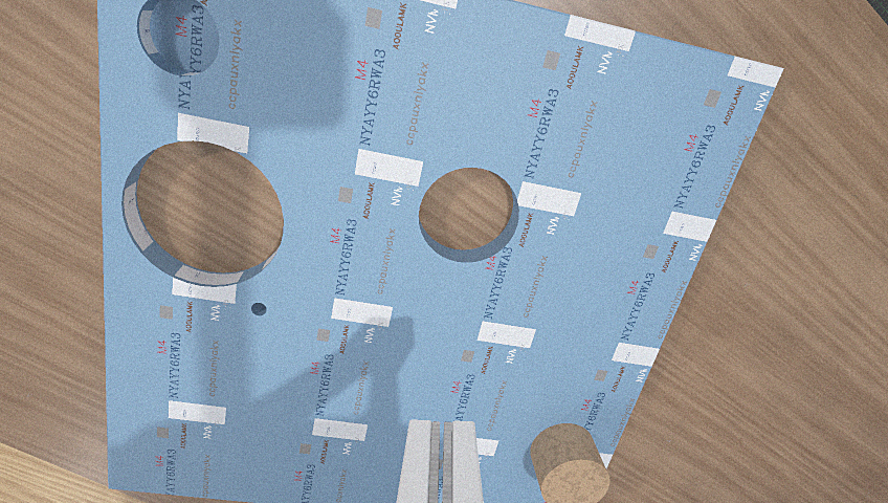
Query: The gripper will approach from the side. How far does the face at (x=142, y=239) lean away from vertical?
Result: 0 deg
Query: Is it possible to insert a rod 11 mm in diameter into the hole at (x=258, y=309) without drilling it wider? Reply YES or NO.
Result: NO
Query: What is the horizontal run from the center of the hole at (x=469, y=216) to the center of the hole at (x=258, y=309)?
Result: 77 mm
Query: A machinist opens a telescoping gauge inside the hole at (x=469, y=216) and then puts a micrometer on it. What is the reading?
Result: 33 mm
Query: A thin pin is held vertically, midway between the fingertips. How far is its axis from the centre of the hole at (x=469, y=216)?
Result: 32 mm
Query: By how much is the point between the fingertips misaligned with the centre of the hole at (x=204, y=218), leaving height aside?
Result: 76 mm
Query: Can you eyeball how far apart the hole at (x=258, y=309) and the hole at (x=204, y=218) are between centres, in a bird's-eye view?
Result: 35 mm
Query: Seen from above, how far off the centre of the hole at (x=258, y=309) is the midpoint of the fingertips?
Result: 57 mm
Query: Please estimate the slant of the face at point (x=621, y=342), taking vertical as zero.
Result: 90 deg
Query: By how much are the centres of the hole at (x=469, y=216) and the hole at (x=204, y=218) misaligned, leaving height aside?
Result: 83 mm
